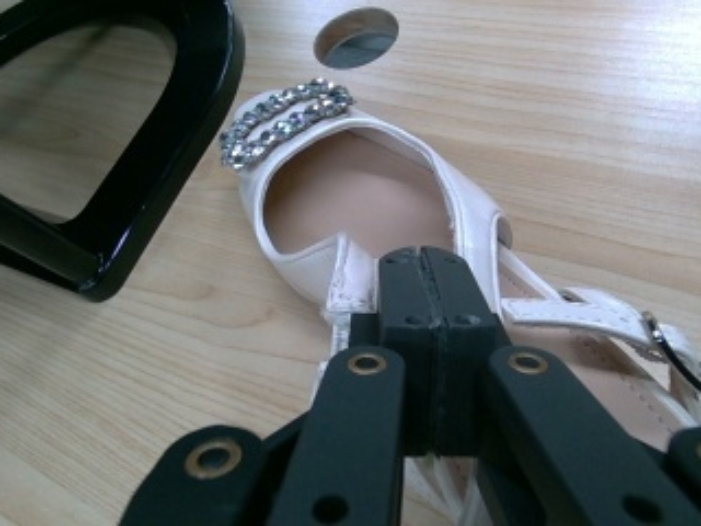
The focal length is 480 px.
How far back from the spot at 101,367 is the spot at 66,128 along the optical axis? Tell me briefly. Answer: Around 9.3 centimeters deeper.
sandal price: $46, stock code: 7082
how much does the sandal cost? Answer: $46
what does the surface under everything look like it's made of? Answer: light wood or wood laminate
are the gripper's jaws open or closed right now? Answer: closed, or nearly so
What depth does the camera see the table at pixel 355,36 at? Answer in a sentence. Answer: Its depth is about 28.2 centimeters.
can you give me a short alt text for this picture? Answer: robot gripper over a white embellished shoe
